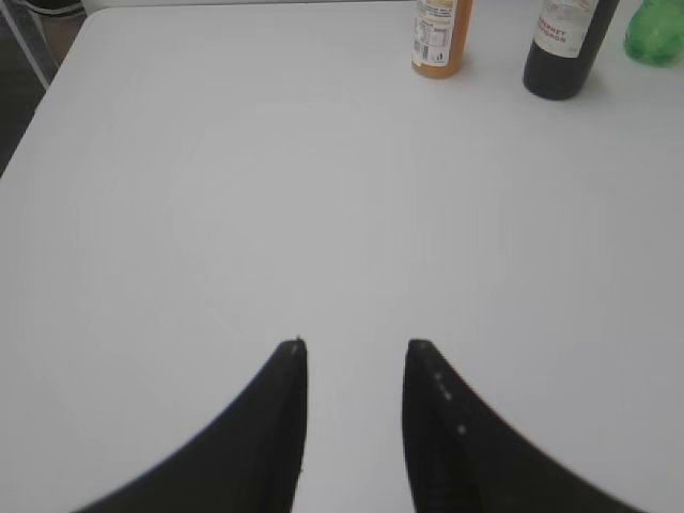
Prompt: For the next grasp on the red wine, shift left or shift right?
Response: Right.

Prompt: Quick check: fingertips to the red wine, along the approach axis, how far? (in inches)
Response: 15.2 inches.

